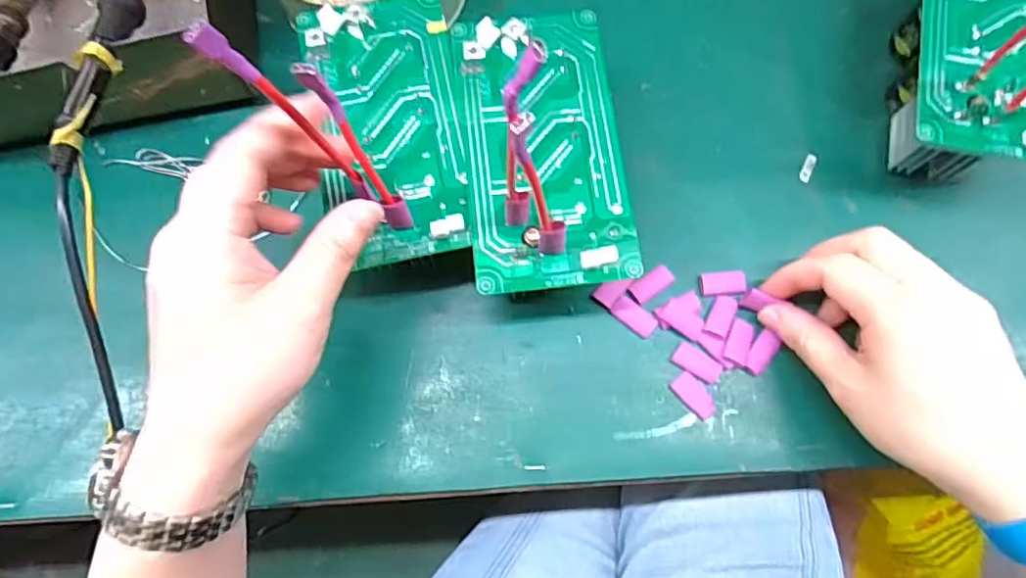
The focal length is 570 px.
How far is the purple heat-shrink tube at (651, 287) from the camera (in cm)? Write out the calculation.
Opposite edges: (632, 297), (671, 271)
True span ≈ 2.6 cm
Span in pixels = √((671 - 632)² + (297 - 271)²) = 47 px
Distance from the camera = focal length × true span / span in pixels = 570 × 2.6 / 47 = 31.5 cm
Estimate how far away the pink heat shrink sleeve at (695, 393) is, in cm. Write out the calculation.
Opposite edges: (677, 377), (713, 415)
True span ≈ 2.8 cm
Span in pixels = √((713 - 677)² + (415 - 377)²) = 52 px
Distance from the camera = focal length × true span / span in pixels = 570 × 2.8 / 52 = 30.7 cm
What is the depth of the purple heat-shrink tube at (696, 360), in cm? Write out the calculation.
Opposite edges: (675, 350), (720, 377)
True span ≈ 2.8 cm
Span in pixels = √((720 - 675)² + (377 - 350)²) = 52 px
Distance from the camera = focal length × true span / span in pixels = 570 × 2.8 / 52 = 30.7 cm
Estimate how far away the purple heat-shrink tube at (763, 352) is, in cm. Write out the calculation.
Opposite edges: (775, 333), (747, 371)
True span ≈ 2.5 cm
Span in pixels = √((775 - 747)² + (371 - 333)²) = 47 px
Distance from the camera = focal length × true span / span in pixels = 570 × 2.5 / 47 = 30.3 cm
